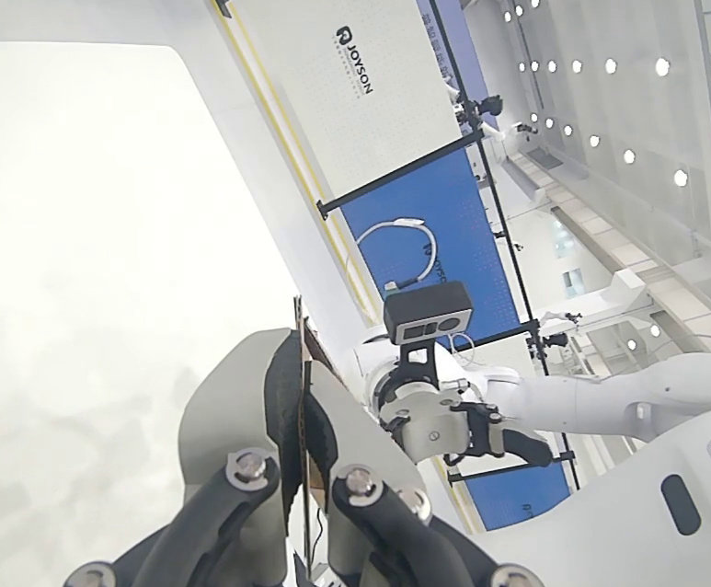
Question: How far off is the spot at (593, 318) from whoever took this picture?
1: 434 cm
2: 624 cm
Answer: 2

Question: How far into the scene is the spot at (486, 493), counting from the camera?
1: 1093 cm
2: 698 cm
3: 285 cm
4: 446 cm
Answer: 4

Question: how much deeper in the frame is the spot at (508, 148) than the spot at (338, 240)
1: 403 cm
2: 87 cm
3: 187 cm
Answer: 1

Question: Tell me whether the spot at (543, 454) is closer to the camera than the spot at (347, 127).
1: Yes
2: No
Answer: 1

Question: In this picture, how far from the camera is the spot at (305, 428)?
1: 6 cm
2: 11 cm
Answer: 2

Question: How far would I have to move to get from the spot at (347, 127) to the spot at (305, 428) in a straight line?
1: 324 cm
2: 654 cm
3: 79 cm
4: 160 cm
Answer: 1

